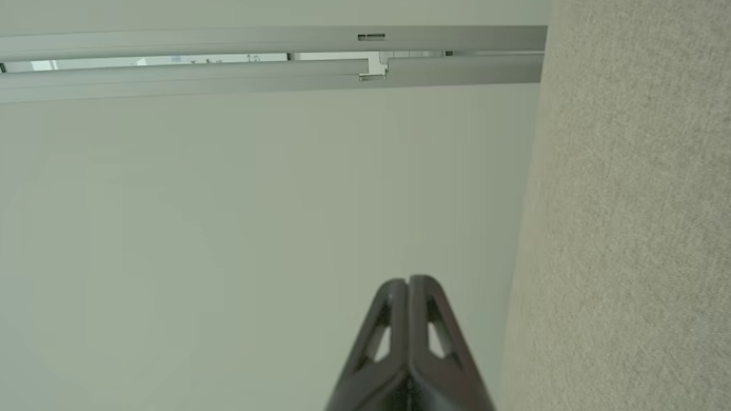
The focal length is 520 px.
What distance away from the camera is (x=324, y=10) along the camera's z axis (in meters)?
0.679

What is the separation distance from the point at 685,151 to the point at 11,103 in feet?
2.554

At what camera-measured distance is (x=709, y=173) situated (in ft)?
0.605

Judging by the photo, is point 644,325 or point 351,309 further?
point 351,309

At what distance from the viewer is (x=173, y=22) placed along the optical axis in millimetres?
682

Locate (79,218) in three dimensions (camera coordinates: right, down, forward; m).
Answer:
(-0.416, 0.020, 0.775)

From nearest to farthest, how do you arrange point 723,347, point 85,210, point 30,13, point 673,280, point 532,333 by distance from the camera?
point 723,347, point 673,280, point 532,333, point 30,13, point 85,210

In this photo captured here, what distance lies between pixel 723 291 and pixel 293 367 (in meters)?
0.819

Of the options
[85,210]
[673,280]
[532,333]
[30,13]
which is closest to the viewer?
[673,280]

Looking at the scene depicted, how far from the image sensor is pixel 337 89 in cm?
71.2

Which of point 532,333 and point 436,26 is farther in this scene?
point 436,26

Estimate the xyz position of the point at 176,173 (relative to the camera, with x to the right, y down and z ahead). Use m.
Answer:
(-0.264, -0.044, 0.749)

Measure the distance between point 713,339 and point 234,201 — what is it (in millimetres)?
674

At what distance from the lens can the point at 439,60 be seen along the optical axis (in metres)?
0.703

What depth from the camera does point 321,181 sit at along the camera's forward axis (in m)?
0.766

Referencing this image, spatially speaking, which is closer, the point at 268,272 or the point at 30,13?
the point at 30,13

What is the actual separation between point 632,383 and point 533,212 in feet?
0.590

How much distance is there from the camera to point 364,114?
0.729 m

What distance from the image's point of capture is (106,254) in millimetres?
801

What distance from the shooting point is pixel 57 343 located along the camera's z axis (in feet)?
2.848

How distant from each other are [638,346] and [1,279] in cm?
90.6

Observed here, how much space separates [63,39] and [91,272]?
13.50 inches

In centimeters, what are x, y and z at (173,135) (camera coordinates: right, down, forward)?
(-25.9, -9.3, 72.7)
